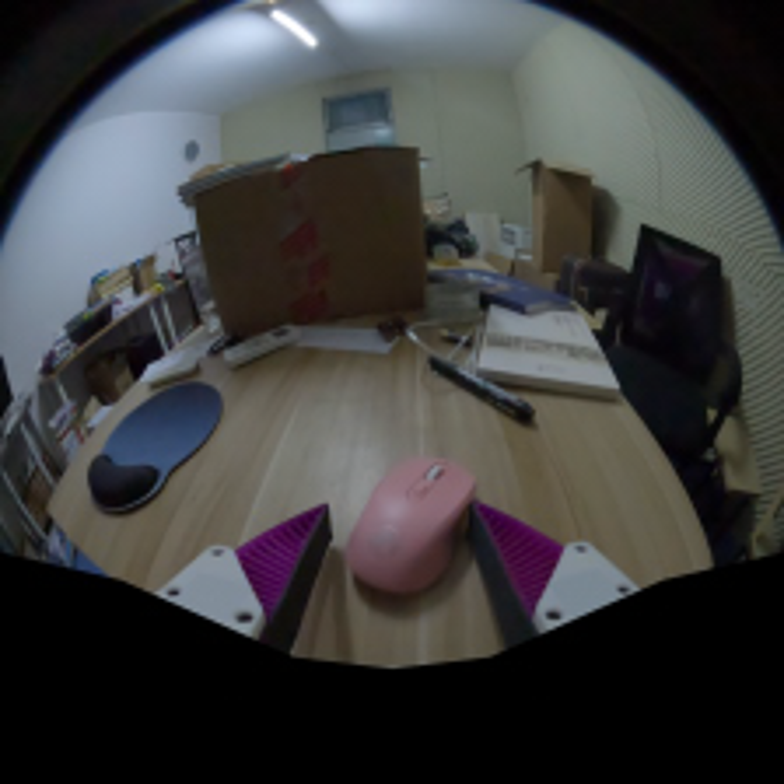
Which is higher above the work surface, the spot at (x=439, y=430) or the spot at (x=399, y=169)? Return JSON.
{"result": "spot at (x=399, y=169)"}
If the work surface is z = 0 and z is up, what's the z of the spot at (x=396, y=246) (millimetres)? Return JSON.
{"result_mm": 120}
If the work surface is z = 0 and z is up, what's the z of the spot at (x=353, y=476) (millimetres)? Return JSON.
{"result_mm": 0}
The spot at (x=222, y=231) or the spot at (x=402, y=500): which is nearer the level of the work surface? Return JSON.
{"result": "spot at (x=402, y=500)"}
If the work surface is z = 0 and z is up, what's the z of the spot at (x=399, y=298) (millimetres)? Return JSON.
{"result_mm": 22}
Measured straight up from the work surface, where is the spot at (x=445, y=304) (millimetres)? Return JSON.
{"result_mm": 30}
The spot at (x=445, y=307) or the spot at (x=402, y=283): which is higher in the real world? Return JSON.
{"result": "spot at (x=402, y=283)"}
